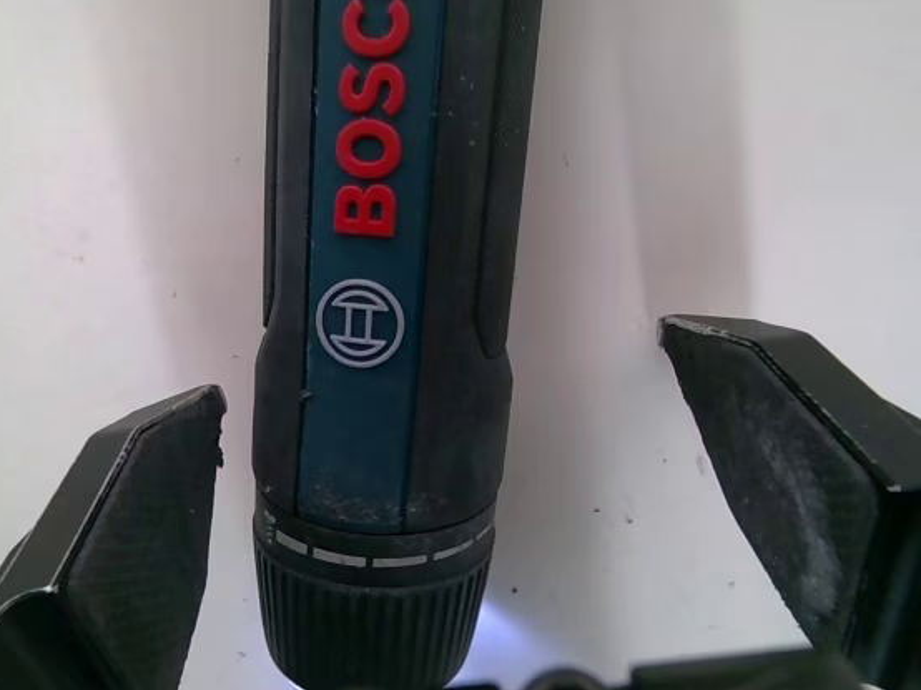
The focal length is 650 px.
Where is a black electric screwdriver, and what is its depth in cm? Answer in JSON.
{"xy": [406, 32], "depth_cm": 7.1}
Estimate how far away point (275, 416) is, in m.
0.089
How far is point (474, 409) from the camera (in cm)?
8.5
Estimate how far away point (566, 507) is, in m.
0.110
